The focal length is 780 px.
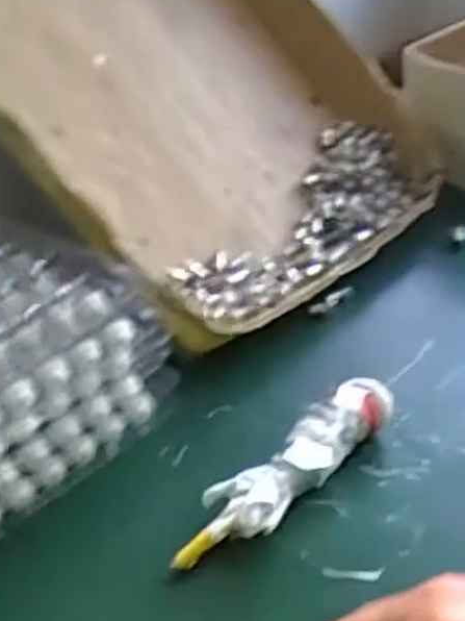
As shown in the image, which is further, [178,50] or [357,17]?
[357,17]

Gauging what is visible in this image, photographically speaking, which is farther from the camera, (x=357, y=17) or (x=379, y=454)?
(x=357, y=17)

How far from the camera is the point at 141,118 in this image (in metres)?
0.598

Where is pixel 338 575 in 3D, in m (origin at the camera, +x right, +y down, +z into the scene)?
(0.053, 0.133, 0.378)

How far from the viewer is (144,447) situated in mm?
466

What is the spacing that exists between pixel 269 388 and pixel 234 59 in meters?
0.281

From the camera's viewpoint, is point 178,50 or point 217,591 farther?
point 178,50

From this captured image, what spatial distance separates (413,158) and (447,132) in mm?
32

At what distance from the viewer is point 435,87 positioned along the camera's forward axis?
635mm

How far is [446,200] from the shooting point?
641 millimetres

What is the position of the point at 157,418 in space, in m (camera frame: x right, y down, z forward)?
(-0.045, 0.066, 0.479)

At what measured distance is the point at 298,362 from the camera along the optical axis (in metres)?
0.508

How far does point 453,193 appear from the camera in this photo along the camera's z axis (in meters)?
0.651

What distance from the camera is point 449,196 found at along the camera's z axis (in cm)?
64.8

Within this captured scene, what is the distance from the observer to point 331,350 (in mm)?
516

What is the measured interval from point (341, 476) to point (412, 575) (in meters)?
0.077

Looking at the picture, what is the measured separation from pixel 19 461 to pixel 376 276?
280 mm

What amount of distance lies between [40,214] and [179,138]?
0.385 feet

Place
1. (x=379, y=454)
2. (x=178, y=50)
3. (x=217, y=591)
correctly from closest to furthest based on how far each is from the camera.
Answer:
(x=217, y=591)
(x=379, y=454)
(x=178, y=50)

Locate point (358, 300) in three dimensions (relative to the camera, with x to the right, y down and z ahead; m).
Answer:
(0.088, -0.006, 0.558)

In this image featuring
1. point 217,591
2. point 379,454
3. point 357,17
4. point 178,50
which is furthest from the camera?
point 357,17

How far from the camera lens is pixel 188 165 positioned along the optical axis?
60.3 centimetres

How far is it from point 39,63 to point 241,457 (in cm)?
31.0
